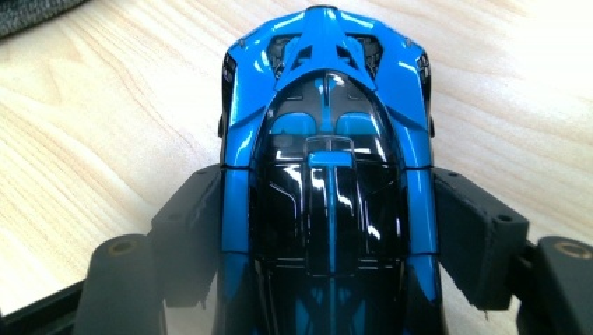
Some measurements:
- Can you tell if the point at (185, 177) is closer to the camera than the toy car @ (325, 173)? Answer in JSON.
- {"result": false}
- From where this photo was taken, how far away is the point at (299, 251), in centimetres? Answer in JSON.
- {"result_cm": 7.2}
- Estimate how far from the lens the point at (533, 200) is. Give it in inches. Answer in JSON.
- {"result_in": 4.5}
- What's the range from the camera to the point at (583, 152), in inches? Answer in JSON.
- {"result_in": 4.7}
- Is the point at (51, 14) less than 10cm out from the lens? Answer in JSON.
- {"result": false}
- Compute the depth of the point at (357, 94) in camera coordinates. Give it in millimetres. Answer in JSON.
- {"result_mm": 83}
